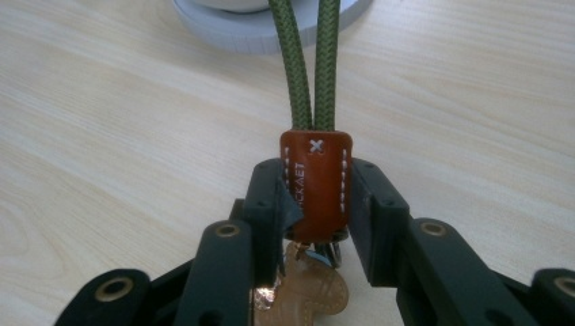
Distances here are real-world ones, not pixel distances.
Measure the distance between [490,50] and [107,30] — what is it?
0.925 feet

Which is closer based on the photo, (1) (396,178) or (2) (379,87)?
(1) (396,178)

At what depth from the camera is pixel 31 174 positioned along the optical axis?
0.188 metres

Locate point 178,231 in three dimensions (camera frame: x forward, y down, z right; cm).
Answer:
(16.2, 3.8, -6.0)

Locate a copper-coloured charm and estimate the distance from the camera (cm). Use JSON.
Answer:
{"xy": [305, 291], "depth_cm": 9.8}

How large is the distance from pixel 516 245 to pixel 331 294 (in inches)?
4.15

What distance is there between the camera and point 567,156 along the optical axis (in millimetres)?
154

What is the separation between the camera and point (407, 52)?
19.5 cm

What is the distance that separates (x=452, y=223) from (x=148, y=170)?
17.3cm

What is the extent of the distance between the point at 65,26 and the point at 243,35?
0.539ft

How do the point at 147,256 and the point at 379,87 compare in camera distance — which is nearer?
the point at 147,256

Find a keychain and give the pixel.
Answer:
(315, 179)

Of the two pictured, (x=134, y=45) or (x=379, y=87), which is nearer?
(x=379, y=87)

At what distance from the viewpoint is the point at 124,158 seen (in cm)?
18.6

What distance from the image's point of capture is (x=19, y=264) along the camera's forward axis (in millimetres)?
165

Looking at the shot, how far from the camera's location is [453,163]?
16.0 cm

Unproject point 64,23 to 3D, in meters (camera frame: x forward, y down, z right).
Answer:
(0.246, -0.117, -0.187)

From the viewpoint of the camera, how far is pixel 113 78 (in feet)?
0.705

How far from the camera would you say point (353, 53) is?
7.83 inches
